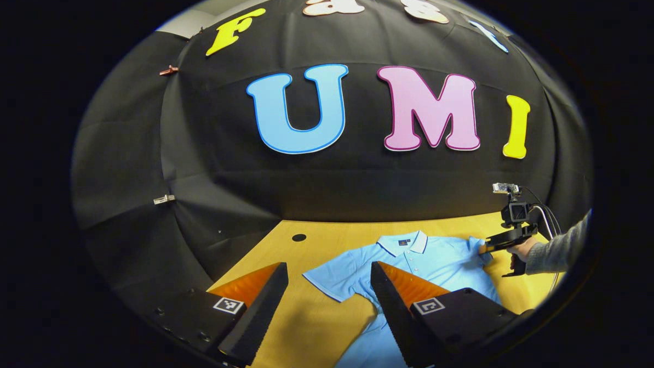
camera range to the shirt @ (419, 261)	386 mm
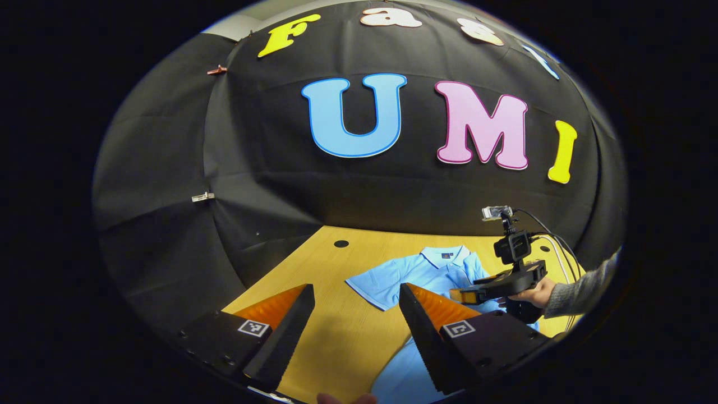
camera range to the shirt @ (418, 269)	470 mm
